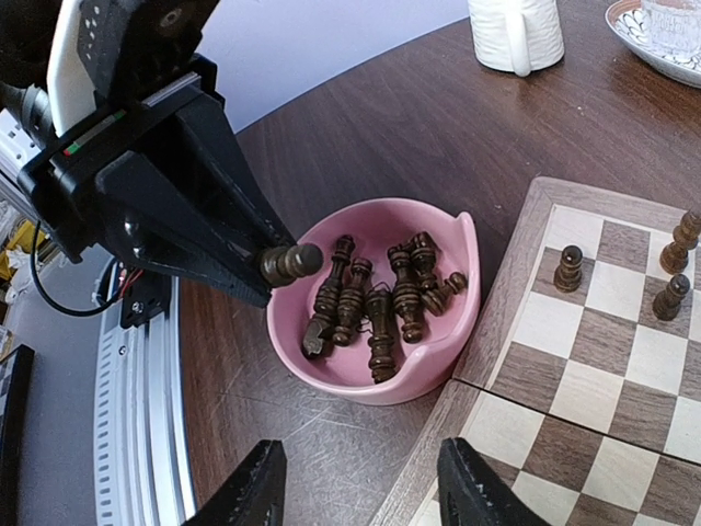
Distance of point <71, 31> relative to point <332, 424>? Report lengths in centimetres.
~22.3cm

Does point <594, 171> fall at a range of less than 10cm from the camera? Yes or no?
No.

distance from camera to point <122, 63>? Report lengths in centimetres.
Estimated at 7.4cm.

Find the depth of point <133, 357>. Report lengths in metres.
Its depth is about 0.305m.

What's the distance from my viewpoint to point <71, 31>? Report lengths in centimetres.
I'd estimate 6.8cm.

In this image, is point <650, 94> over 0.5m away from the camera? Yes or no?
No.

